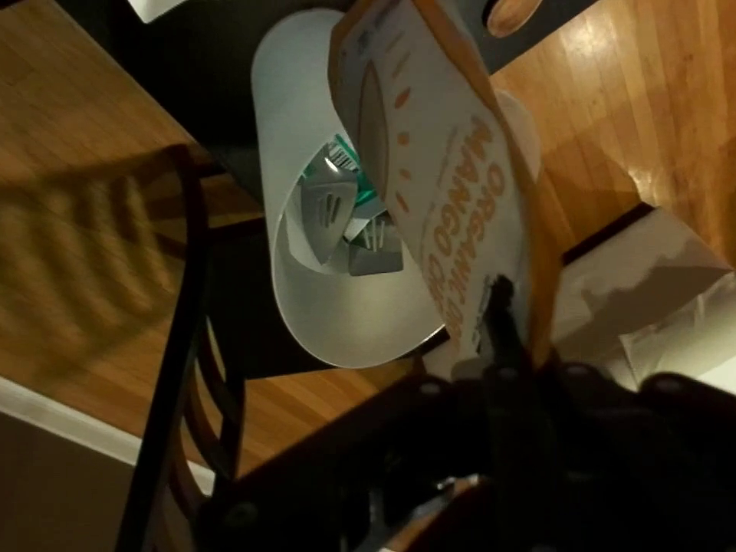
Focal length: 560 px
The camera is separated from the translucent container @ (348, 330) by 0.5 m.
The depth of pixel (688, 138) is 2.0 m.
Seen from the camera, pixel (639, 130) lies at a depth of 1.9 m.
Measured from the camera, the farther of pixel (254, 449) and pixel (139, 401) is pixel (254, 449).
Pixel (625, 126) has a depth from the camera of 1.9 m.
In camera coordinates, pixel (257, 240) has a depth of 1.3 m.
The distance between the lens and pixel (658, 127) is 1.9 m.
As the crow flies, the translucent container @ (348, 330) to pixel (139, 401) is 1.6 m.
